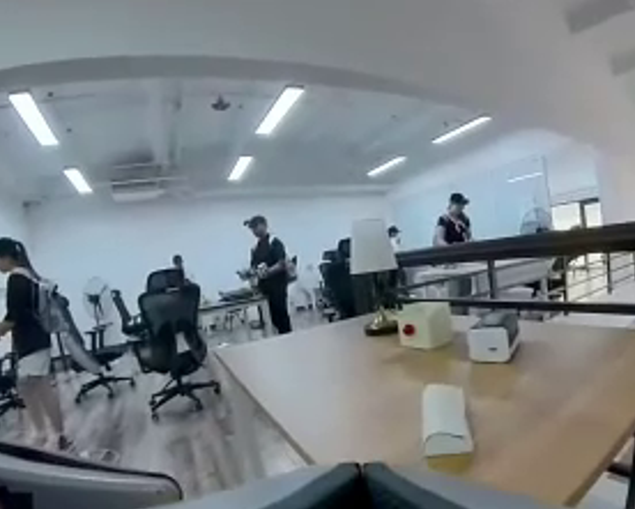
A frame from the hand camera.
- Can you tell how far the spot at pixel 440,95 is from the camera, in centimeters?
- About 243.5 centimeters.
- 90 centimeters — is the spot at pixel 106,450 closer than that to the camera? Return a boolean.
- False
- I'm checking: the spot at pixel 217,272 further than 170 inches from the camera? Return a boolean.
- True
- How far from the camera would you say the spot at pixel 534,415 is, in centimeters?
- About 40.0 centimeters.
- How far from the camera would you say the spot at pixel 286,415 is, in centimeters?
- About 57.2 centimeters.
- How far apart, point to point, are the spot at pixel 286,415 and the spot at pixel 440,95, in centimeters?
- About 257.2 centimeters.
